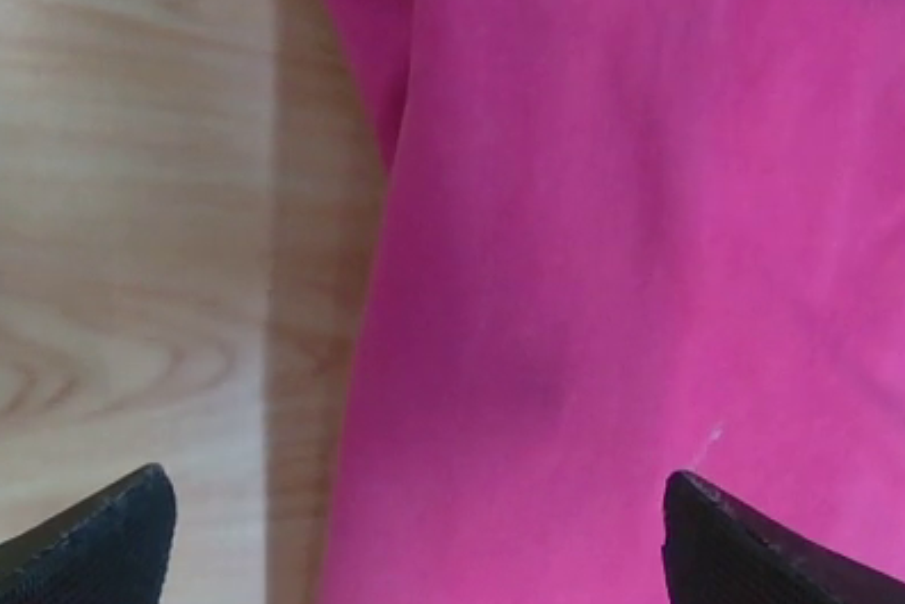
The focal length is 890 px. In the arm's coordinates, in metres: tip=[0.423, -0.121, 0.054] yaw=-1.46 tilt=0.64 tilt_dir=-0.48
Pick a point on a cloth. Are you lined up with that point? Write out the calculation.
Cloth: at (753, 112)
Going straight down, the gripper lands at: (372, 453)
Error right in the image ~ 0.073 m
Error up in the image ~ 0.061 m
Image right, in the arm's axes = (cos(yaw), sin(yaw)) = (cos(-1.46), sin(-1.46)) = (0.111, -0.994)
Image up, in the arm's axes = (-sin(yaw), cos(yaw)) = (0.994, 0.111)
Move = error right * image right + error up * image up = 0.073 * (0.111, -0.994) + 0.061 * (0.994, 0.111) = (0.069, -0.066) m
New position = tip + move = (0.423, -0.121) + (0.069, -0.066) = (0.492, -0.187) m
Distance to move = sqrt(0.069**2 + (-0.066)**2) = 0.095 m
Lined up (within 0.02 m)? 0.095 >= 0.02, so no
